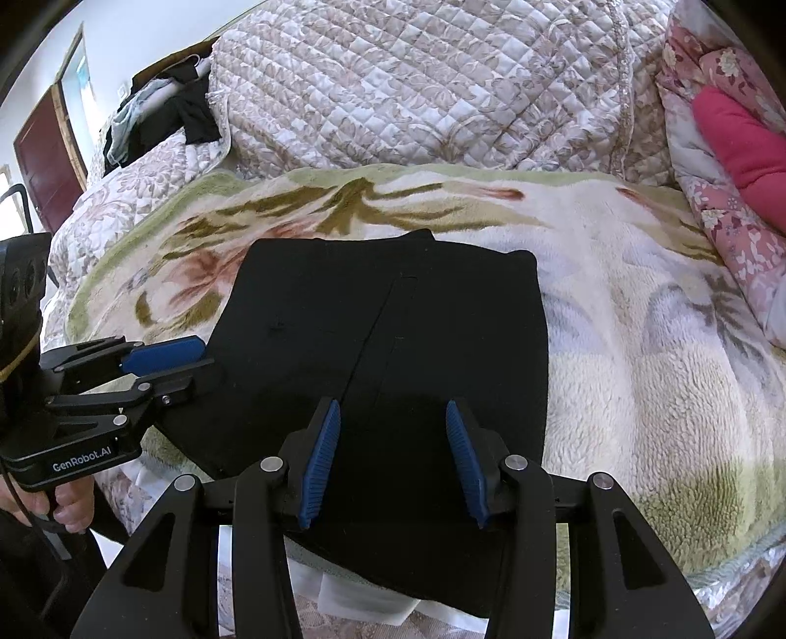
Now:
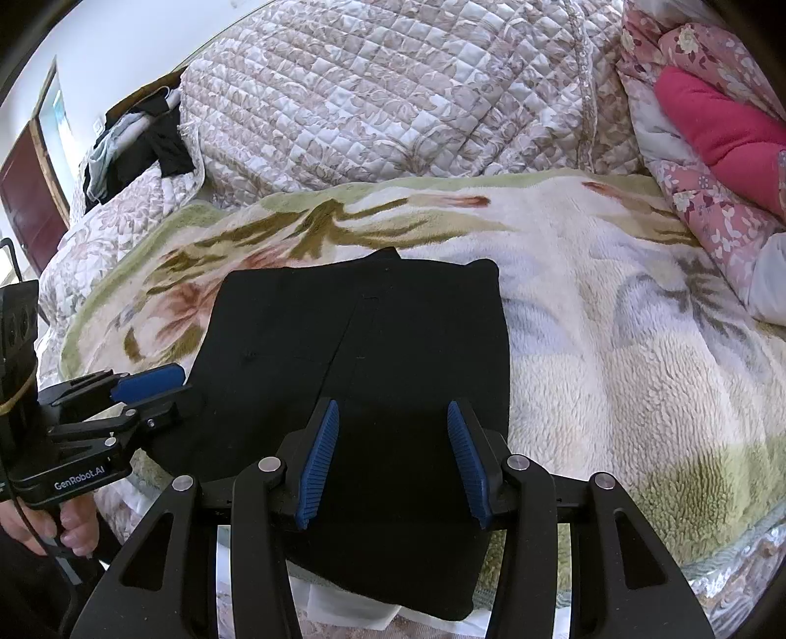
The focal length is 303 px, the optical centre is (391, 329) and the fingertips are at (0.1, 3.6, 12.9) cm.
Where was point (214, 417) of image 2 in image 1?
[234, 390]
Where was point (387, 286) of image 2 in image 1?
[426, 266]
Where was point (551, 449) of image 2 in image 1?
[583, 447]
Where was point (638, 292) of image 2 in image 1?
[670, 301]
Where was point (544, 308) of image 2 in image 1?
[578, 307]
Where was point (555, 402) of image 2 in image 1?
[589, 401]
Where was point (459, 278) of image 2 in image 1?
[499, 266]
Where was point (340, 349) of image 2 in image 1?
[380, 326]
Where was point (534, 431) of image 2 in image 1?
[568, 428]
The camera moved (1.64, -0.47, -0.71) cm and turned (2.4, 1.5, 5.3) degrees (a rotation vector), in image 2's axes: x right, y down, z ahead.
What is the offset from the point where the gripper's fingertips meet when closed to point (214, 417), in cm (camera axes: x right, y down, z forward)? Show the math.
Same point in image 1: (234, 390)
Lens distortion: too large to triangulate
Estimated depth ≈ 14.6 cm
Right of the camera ≈ -10.0 cm
Down from the camera ≈ 5.0 cm
Offset = (right, down, depth) − fingertips = (-10.0, 5.0, 14.6) − (0.1, 3.6, 12.9) = (-10.1, 1.4, 1.7) cm
Would the fingertips close on that exact spot? no
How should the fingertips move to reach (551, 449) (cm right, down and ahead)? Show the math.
Same point in image 1: (583, 447)
Lens distortion: too large to triangulate
Estimated depth ≈ 12.1 cm
Right of the camera ≈ 7.6 cm
Down from the camera ≈ 5.6 cm
Offset = (right, down, depth) − fingertips = (7.6, 5.6, 12.1) − (0.1, 3.6, 12.9) = (7.5, 2.0, -0.8) cm
Would the fingertips close on that exact spot? no
